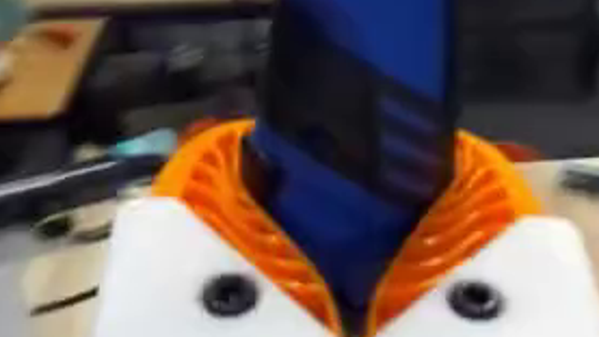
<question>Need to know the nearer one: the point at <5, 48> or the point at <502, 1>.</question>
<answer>The point at <5, 48>.</answer>
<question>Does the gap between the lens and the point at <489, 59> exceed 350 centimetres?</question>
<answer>No.</answer>
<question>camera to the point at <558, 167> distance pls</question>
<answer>Approximately 109 centimetres.</answer>
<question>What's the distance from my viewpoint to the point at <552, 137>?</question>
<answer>Approximately 206 centimetres.</answer>
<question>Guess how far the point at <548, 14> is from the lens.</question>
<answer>Approximately 220 centimetres.</answer>
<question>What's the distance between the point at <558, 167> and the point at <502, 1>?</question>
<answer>Approximately 120 centimetres.</answer>
